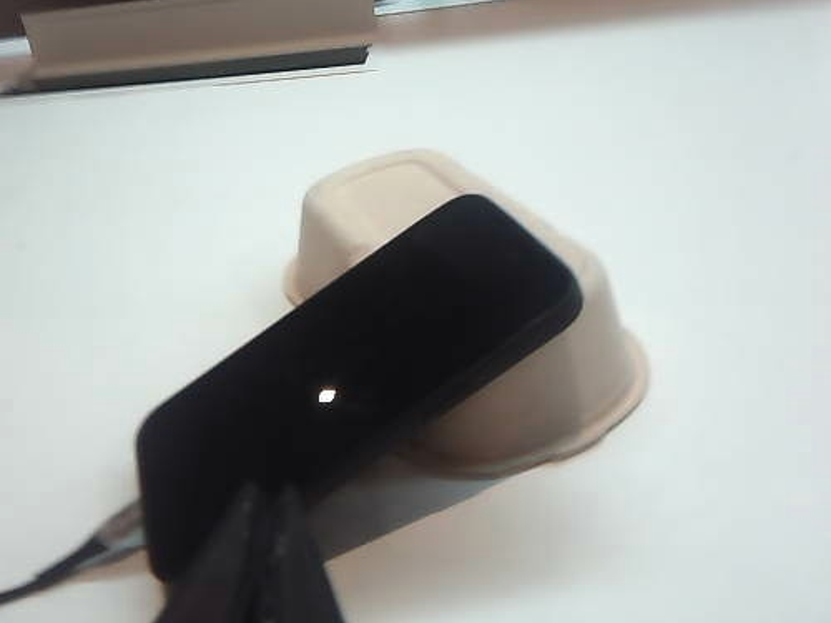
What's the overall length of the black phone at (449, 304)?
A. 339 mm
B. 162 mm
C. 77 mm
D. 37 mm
B
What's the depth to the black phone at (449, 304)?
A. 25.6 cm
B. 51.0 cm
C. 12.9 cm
A
